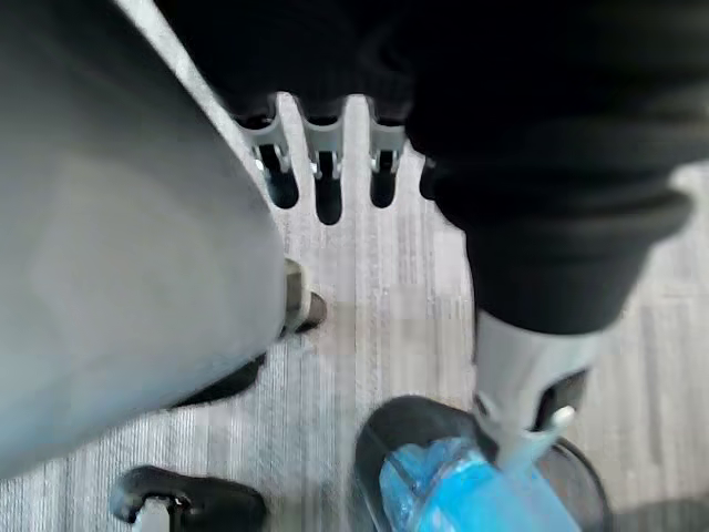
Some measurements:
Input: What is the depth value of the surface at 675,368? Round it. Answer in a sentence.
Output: The distance between the lens and the surface at 675,368 is 69 centimetres.
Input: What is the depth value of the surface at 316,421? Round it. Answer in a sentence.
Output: The distance between the lens and the surface at 316,421 is 50 centimetres.
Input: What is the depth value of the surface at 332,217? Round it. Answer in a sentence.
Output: The distance between the lens and the surface at 332,217 is 18 centimetres.
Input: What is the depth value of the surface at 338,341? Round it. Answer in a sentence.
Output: The distance between the lens and the surface at 338,341 is 52 centimetres.
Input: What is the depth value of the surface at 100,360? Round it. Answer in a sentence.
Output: The distance between the lens and the surface at 100,360 is 7 centimetres.
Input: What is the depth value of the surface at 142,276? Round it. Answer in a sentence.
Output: The distance between the lens and the surface at 142,276 is 7 centimetres.
